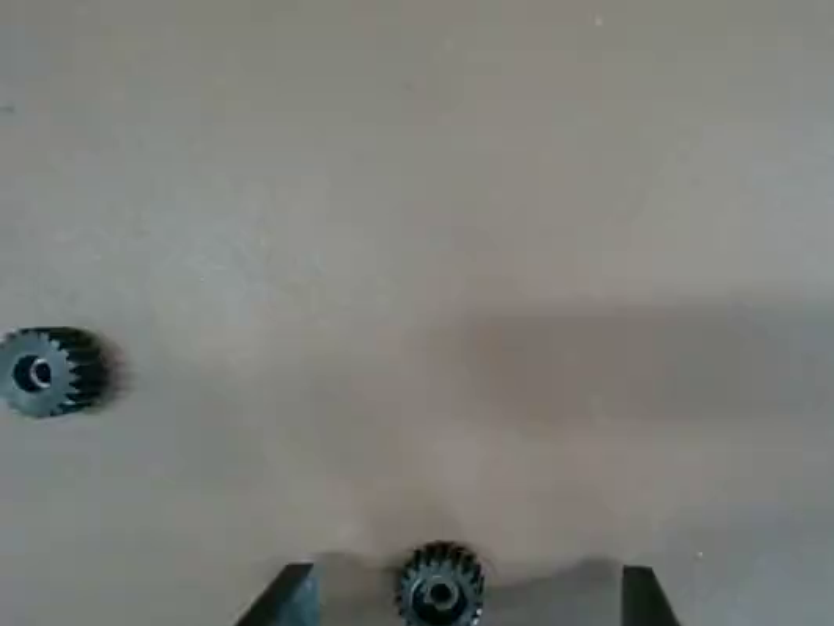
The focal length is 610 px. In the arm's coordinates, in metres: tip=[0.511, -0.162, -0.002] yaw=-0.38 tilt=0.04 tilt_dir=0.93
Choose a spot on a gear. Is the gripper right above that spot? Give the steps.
Gear: at (441, 581)
Going straight down, the gripper lands at: (472, 582)
Offset right in the image ≈ -0.007 m
Offset up in the image ≈ 0.004 m
Image right, in the arm's axes = (cos(yaw), sin(yaw)) = (cos(-0.38), sin(-0.38)) = (0.929, -0.371)
Image up, in the arm's axes = (-sin(yaw), cos(yaw)) = (0.371, 0.929)
Move = offset right · image right + offset up · image up = -0.007 · (0.929, -0.371) + 0.004 · (0.371, 0.929) = (-0.005, 0.006) m
Goal = tip + move = (0.511, -0.162) + (-0.005, 0.006) = (0.506, -0.156) m
Distance to move = √((-0.005)² + 0.006²) = 0.008 m
Lined up (within 0.02 m)? 0.008 < 0.02, so yes
